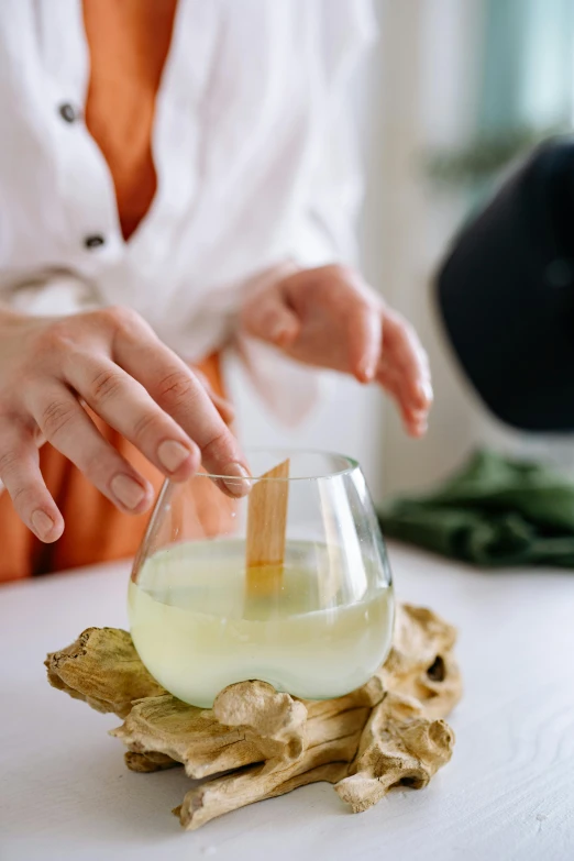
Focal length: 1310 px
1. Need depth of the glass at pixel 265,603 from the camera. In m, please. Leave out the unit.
0.487
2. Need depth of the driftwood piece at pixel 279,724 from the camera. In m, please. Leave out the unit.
0.485
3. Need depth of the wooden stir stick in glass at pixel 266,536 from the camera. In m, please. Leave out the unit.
0.502
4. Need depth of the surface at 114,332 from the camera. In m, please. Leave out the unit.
0.520
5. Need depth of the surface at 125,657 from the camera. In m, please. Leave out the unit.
0.533
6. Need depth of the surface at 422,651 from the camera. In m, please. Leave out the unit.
0.581
